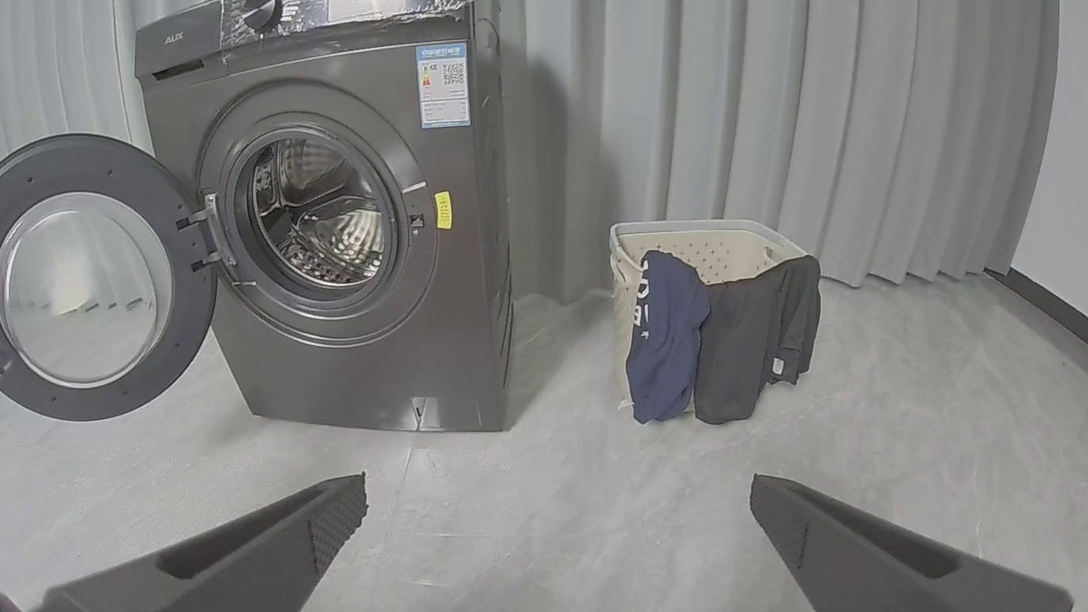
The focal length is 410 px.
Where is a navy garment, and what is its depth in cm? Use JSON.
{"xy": [671, 296], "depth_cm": 66.1}
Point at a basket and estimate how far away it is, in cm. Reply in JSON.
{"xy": [719, 249], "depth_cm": 95.5}
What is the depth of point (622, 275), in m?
0.808
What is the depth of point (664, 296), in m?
0.661
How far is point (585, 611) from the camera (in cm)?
49.6
